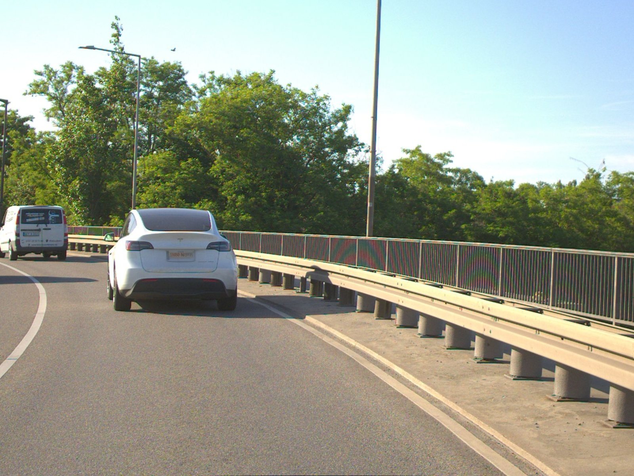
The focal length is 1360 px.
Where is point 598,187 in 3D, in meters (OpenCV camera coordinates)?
(13.91, -2.50, 67.10)

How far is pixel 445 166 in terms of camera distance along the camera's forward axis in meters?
79.1

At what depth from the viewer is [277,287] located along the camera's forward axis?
26462 mm

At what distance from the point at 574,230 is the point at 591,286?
47254mm

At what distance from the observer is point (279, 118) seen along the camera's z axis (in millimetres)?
60701

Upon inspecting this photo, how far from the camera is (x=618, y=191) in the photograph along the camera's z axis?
7183cm

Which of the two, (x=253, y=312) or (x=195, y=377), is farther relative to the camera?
(x=253, y=312)

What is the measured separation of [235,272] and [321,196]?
139 ft

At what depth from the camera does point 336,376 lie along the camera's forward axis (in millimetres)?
12715

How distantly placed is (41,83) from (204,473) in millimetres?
65484

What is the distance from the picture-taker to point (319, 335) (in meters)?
16.8

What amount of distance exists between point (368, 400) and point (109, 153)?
55.6 meters

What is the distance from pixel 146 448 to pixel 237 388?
3080 mm

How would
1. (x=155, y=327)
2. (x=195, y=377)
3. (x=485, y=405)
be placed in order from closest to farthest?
(x=485, y=405)
(x=195, y=377)
(x=155, y=327)

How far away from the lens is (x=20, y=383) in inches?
478

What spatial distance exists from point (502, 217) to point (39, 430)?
2230 inches

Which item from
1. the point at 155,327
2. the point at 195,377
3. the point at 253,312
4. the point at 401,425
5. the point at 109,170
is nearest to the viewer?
the point at 401,425

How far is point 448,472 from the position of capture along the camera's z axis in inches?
317

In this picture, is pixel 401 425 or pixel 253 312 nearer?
pixel 401 425

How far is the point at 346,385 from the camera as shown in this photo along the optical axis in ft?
39.6

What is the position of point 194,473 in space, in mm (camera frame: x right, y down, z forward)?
(-719, 1374, 7976)

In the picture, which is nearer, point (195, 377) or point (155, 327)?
point (195, 377)

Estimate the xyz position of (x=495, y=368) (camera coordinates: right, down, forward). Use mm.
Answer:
(1665, 1203, 12665)
